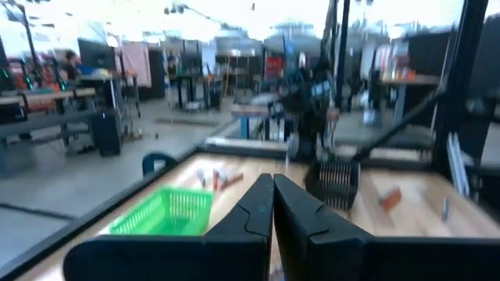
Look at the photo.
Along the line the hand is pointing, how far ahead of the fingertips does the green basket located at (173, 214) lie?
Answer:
Still 31.5 cm.
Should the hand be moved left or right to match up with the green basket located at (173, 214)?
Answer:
Left for the green basket located at (173, 214).
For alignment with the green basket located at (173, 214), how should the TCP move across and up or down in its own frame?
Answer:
Move the gripper 16.3 cm to the left and 24.2 cm down.
